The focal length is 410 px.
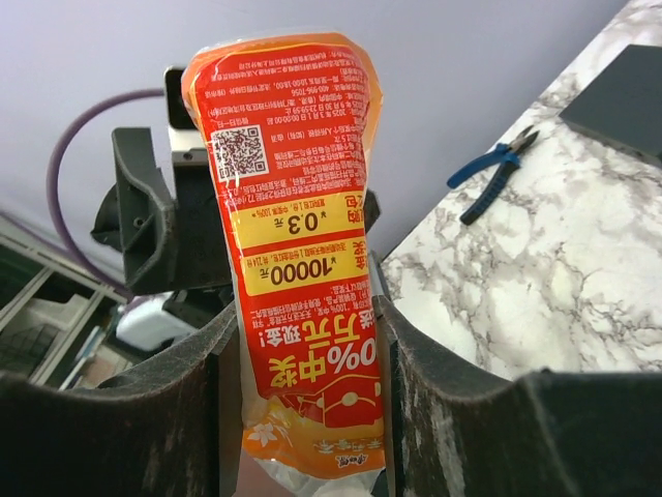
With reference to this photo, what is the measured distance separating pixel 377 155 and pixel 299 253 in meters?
0.587

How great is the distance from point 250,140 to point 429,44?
22.73 inches

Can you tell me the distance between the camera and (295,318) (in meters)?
0.098

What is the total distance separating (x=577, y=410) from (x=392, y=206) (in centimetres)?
68.3

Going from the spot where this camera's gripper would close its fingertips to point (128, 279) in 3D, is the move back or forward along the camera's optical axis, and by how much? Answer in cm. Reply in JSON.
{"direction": "forward", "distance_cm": 6.5}

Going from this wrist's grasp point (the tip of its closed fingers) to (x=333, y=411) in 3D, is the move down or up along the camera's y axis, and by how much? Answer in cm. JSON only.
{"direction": "down", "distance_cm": 2.0}

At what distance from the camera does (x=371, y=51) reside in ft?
1.892

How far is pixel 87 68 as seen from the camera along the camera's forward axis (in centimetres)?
56.0

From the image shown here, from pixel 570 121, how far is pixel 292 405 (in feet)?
1.635

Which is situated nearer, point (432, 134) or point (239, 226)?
point (239, 226)

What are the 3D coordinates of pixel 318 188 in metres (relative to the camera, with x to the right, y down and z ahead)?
(-0.004, -0.015, 0.095)

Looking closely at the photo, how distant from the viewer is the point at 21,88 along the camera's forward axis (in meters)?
0.565

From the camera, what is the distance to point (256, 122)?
0.094m

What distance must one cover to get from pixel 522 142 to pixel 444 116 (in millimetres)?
146

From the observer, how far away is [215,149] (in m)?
0.094

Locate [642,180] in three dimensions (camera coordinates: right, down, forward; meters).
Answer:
(0.290, -0.066, 0.376)

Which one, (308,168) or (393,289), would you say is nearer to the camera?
(308,168)

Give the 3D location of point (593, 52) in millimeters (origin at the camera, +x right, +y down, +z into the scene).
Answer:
(344, -265, 532)

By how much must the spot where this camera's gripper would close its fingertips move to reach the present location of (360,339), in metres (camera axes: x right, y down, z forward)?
(0.012, 0.002, -0.048)

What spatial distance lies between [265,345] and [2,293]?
2.594m

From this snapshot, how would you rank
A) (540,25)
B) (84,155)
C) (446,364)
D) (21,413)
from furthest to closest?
1. (84,155)
2. (540,25)
3. (446,364)
4. (21,413)

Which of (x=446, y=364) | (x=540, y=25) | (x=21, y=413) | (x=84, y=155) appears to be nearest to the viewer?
(x=21, y=413)

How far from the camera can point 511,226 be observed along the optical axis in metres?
0.488

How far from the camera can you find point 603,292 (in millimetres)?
350

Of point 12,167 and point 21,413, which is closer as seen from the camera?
point 21,413

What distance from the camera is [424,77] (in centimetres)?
60.0

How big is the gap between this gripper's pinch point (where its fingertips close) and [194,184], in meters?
0.156
